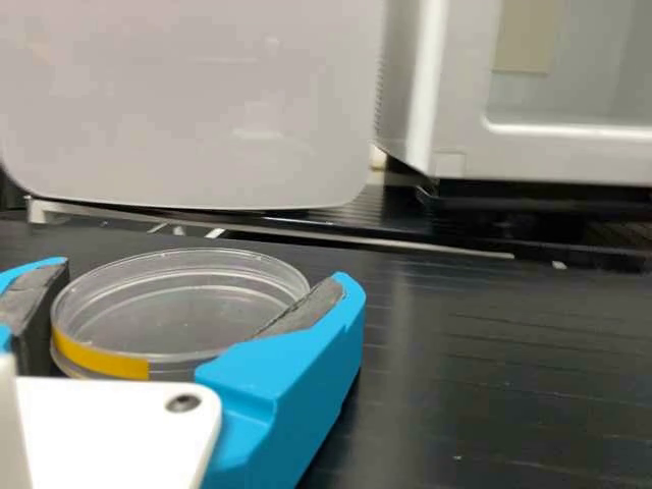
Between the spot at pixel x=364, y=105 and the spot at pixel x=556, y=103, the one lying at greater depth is the spot at pixel x=556, y=103.
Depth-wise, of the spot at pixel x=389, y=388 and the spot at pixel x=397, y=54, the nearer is the spot at pixel x=389, y=388.
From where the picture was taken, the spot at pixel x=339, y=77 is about 331 mm away.
